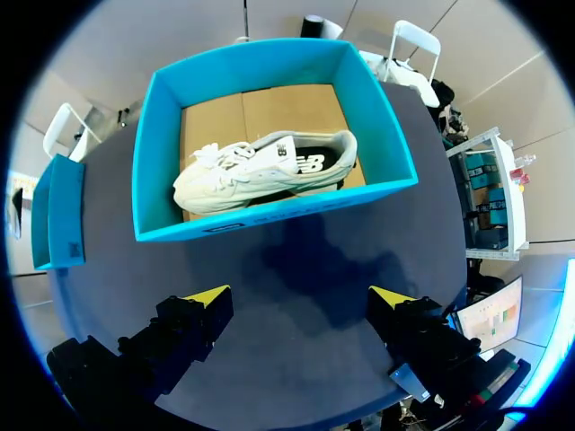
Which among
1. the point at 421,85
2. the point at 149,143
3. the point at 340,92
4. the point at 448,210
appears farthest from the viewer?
the point at 421,85

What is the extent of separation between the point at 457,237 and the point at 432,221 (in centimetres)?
12.3

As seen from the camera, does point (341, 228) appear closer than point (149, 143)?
No

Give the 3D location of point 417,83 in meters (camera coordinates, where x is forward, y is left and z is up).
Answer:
(0.851, -0.803, 0.940)

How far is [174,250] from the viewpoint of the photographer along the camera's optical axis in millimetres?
299

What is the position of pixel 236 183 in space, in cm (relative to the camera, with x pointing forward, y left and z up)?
(23.2, 8.2, 4.8)

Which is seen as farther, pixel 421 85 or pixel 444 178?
pixel 421 85

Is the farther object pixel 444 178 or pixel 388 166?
pixel 444 178

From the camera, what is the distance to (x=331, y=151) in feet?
0.957

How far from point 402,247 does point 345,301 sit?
0.165 m

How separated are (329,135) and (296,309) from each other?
29.8cm

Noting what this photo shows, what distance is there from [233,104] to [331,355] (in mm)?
566

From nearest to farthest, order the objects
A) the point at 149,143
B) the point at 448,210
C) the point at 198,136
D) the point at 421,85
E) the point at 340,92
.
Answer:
the point at 149,143 < the point at 198,136 < the point at 340,92 < the point at 448,210 < the point at 421,85

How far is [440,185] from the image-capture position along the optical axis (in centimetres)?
38.6

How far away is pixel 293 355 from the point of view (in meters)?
0.311

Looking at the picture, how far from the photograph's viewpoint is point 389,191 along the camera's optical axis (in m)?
0.242

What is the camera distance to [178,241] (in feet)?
0.988

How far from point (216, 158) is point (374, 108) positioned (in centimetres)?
25.6

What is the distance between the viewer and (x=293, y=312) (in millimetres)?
319

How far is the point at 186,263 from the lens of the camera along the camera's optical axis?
0.985 ft

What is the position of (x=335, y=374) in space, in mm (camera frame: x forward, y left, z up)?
(316, -80, -347)

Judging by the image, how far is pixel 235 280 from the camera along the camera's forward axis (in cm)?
31.1

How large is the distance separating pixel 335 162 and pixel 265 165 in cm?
12.6
